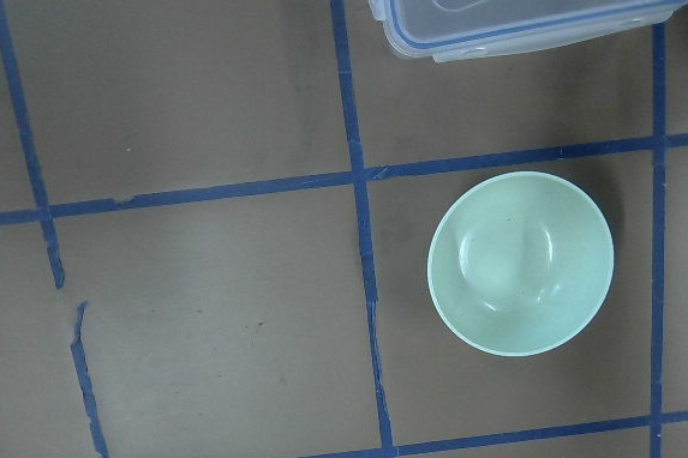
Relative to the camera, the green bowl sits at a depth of 45.0 cm.
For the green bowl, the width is 13.5 cm.
